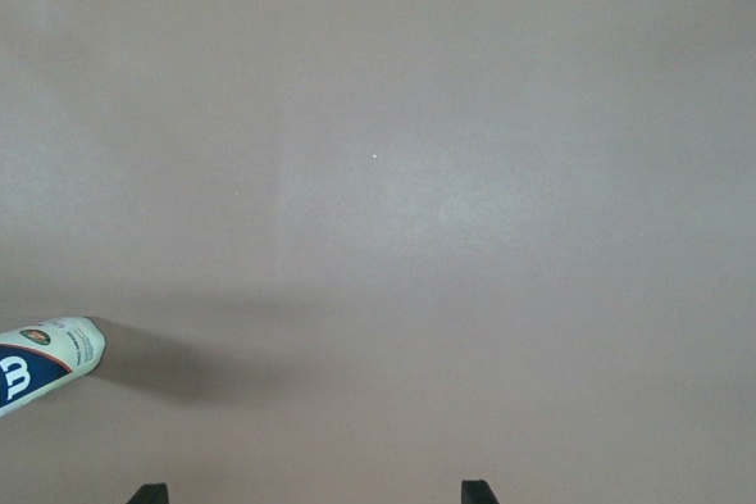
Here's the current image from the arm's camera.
how far ahead of the gripper tips is the tube near <12, 371> along its axis -> The tube near <12, 371>: 0.275 m.
Align with the tube near <12, 371>: left or right? -> Pretty sure it's left.
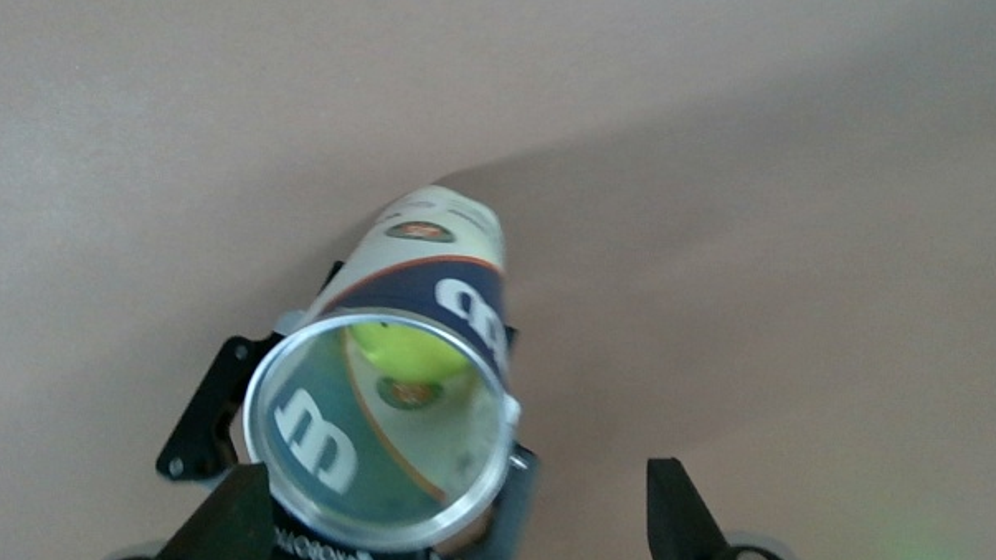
how far ahead of the gripper tips is the ball near <403, 347> along its axis -> The ball near <403, 347>: 0.074 m.
Align with the ball near <403, 347>: left or right? -> Pretty sure it's left.
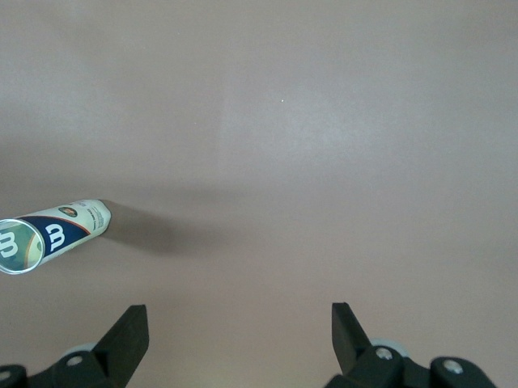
how far ahead of the gripper tips is the can near <51, 234> along its axis -> The can near <51, 234>: 0.272 m.
Align with the can near <51, 234>: left or right? -> Pretty sure it's left.
